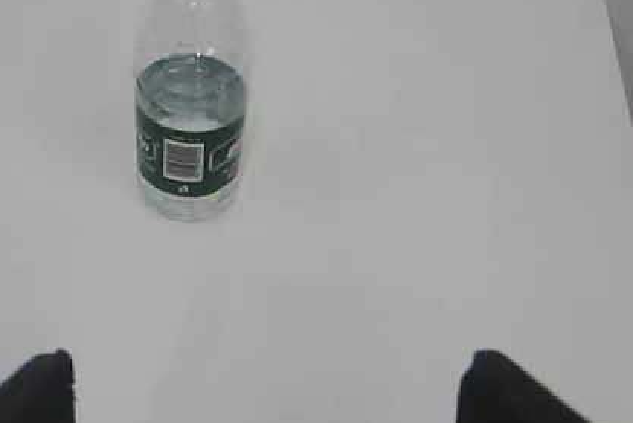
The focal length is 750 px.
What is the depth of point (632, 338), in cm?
42.8
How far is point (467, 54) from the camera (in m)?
0.574
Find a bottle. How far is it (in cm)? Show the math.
Position in the image: (194, 51)
Edge pixels: (134, 67), (249, 67)
Span in the image = 249 - 134 = 115 px
True span ≈ 5.7 cm
Depth = focal length × true span / span in the image = 750 × 5.7 / 115 = 37.2 cm
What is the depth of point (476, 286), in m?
0.438
